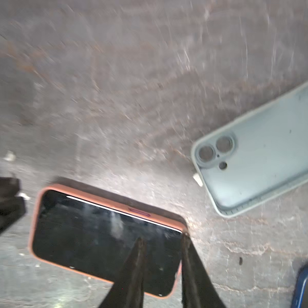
[request] How far should the hand move laterally to line up with the empty grey-blue case at (x=283, y=141)? Use m. Just the number. Count right as positive.
[reply] +0.114
[request] If I'm looking through this camera, how far away is the empty grey-blue case at (x=283, y=141)? Use m. Just the number.
[reply] 0.162
